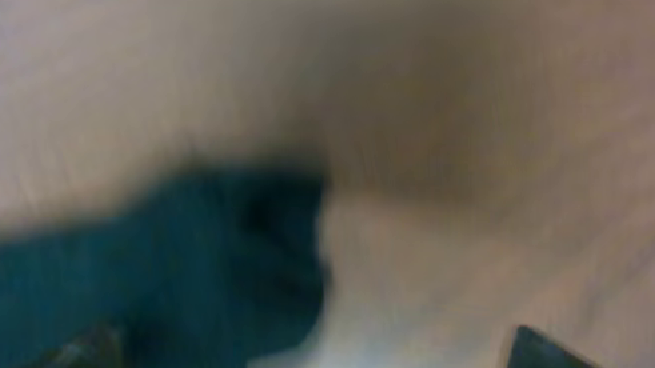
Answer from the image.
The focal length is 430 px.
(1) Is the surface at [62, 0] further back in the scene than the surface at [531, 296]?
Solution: yes
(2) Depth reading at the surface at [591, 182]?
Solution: roughly 16.6 centimeters
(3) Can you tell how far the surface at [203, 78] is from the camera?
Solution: roughly 19.9 centimeters
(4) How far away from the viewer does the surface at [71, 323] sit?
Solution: roughly 18.8 centimeters
